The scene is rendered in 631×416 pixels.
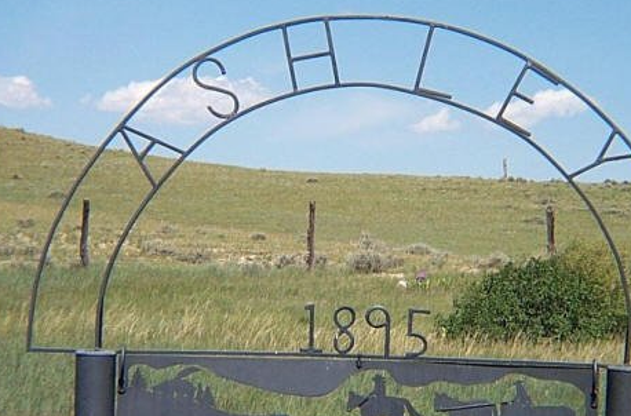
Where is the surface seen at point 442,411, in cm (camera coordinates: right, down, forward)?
(53, 85, 454)

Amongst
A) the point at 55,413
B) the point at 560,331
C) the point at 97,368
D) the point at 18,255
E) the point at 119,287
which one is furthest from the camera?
the point at 18,255

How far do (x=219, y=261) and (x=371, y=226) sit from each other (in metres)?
18.7

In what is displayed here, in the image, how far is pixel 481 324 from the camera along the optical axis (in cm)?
1190

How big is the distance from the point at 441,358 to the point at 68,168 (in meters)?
62.2

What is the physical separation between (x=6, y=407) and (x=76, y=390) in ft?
11.9

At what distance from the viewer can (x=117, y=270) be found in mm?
18636

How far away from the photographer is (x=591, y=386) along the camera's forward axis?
4.57 metres

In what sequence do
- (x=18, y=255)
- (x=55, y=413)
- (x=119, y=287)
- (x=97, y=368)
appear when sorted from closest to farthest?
(x=97, y=368), (x=55, y=413), (x=119, y=287), (x=18, y=255)

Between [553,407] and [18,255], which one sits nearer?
[553,407]

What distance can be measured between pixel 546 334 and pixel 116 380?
318 inches

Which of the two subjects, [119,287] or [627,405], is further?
[119,287]

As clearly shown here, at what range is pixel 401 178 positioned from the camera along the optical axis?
73.8 m

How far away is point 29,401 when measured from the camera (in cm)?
804

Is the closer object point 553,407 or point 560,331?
point 553,407

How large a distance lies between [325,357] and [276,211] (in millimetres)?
49134

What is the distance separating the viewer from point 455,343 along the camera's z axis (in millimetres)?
11434

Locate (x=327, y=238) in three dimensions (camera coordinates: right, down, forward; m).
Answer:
(0.46, 1.21, 42.23)

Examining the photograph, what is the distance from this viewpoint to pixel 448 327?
12128 mm

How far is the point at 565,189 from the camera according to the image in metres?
65.0

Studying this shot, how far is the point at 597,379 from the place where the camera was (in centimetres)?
455

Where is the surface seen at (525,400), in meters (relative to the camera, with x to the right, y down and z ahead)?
(0.89, 0.82, 4.59)

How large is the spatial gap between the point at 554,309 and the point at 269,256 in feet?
58.5
